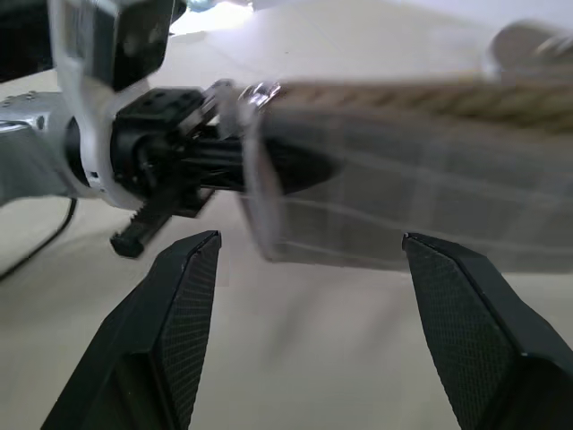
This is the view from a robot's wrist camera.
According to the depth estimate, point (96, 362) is 0.06 metres from the camera.
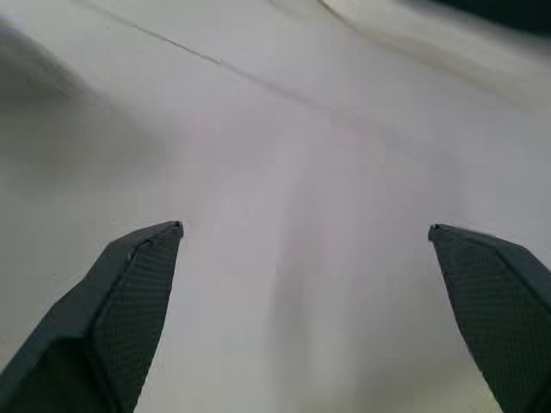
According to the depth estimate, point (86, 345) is 0.05 metres from the camera.
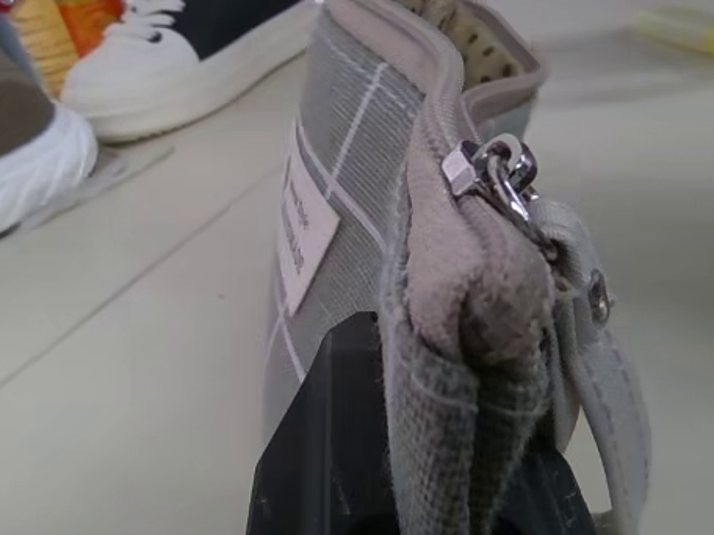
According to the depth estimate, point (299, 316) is 0.15 metres from the camera.
